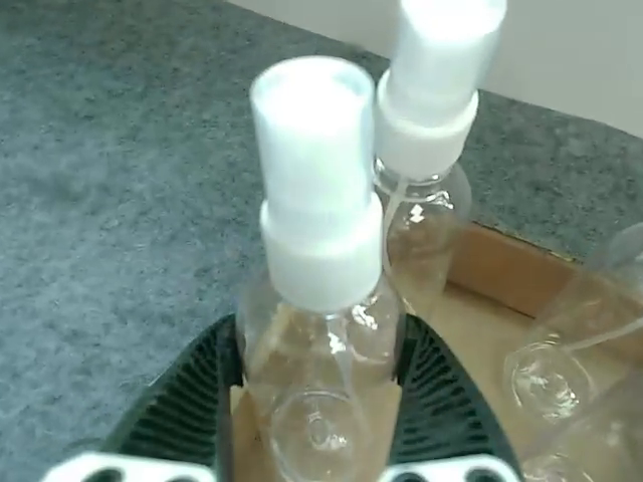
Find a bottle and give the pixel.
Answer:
(313, 231)

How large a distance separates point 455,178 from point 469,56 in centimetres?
4.5

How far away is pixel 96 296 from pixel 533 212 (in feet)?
0.717

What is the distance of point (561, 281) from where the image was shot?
7.09 inches

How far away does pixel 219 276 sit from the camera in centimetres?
21.1

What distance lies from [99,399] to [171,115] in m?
0.168

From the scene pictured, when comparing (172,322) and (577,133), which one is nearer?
(172,322)

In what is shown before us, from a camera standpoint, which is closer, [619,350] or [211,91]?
[619,350]

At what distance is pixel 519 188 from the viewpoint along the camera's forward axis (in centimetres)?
25.0

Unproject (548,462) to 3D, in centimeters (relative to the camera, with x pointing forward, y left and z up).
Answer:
(16.9, -8.0, -8.2)

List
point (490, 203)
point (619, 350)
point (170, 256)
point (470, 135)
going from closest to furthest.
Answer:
point (619, 350) → point (170, 256) → point (490, 203) → point (470, 135)

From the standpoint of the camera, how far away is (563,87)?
276 millimetres

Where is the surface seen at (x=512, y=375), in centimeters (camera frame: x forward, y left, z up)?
(18.8, -7.4, -5.5)

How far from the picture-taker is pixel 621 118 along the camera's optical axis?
0.272 m

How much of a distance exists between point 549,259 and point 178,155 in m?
0.196

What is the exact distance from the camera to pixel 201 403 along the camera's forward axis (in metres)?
0.092

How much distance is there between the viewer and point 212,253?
0.716ft

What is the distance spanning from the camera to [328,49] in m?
0.320
